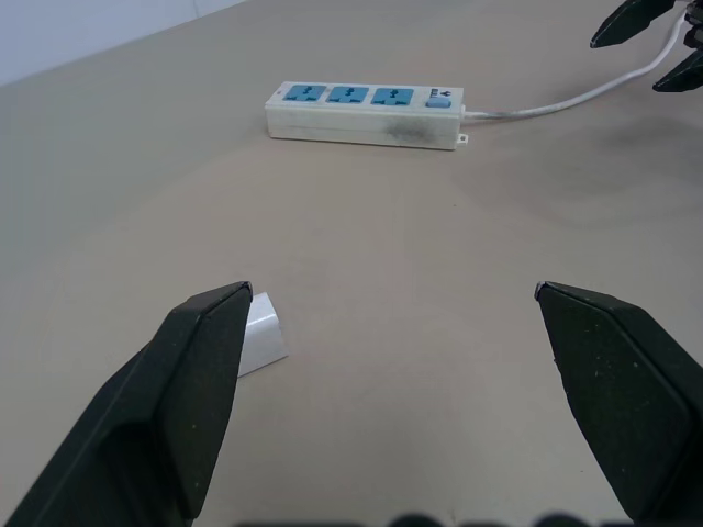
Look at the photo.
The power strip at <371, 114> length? 16.2 centimeters.
